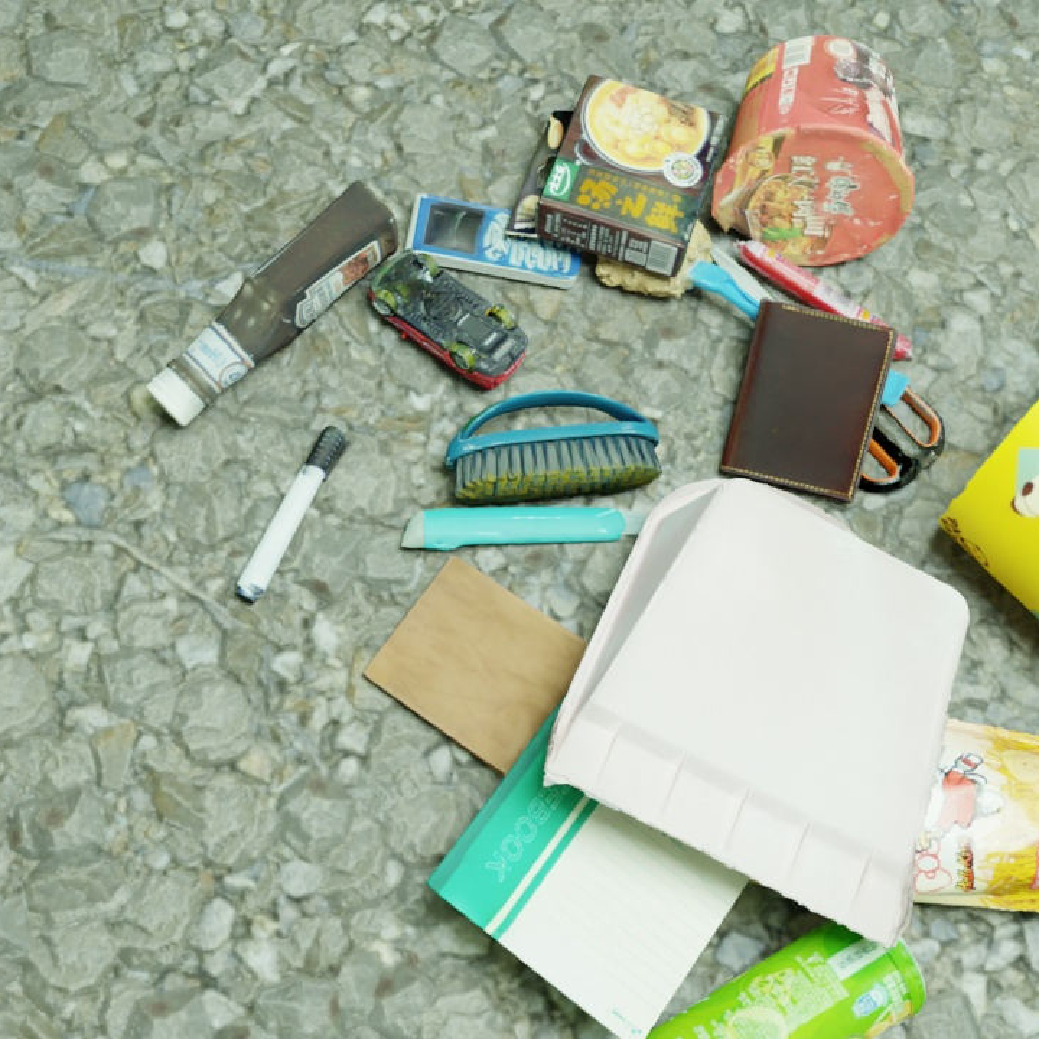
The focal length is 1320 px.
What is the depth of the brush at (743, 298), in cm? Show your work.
Edges: (600, 258), (907, 390)
True span parallel to the image plane ≈ 23.4 cm
Span in pixels = sqrt((907 - 600)^2 + (390 - 258)^2) = 334 px
Distance = focal length * true span / span in pixels = 1320 * 23.4 / 334 = 92.5 cm
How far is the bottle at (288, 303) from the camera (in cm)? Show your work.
Edges: (161, 408), (386, 205)
True span parallel to the image plane ≈ 20.1 cm
Span in pixels = sqrt((386 - 161)^2 + (408 - 205)^2) = 303 px
Distance = focal length * true span / span in pixels = 1320 * 20.1 / 303 = 87.6 cm
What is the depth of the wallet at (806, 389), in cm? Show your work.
Edges: (830, 315), (786, 489)
True span parallel to the image plane ≈ 12.2 cm
Span in pixels = sqrt((830 - 786)^2 + (489 - 315)^2) = 179 px
Distance = focal length * true span / span in pixels = 1320 * 12.2 / 179 = 90.0 cm
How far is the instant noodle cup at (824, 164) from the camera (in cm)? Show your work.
Edges: (811, 35), (811, 266)
True span parallel to the image plane ≈ 16.4 cm
Span in pixels = 266 - 35 = 231 px
Distance = focal length * true span / span in pixels = 1320 * 16.4 / 231 = 93.7 cm
